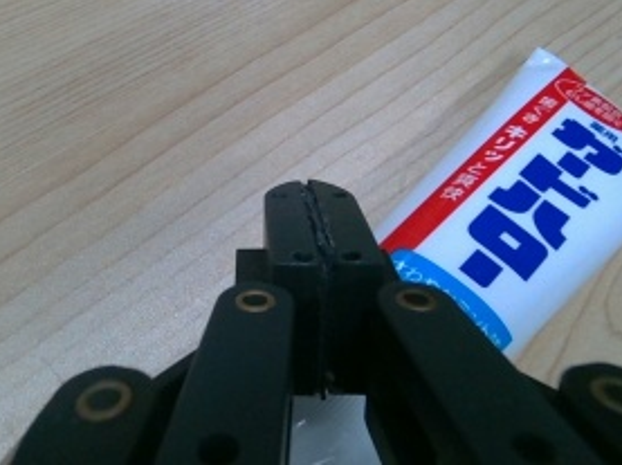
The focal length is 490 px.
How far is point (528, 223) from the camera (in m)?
0.117
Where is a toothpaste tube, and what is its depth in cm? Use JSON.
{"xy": [560, 176], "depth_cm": 12.6}
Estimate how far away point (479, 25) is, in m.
0.176
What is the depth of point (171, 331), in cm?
13.3
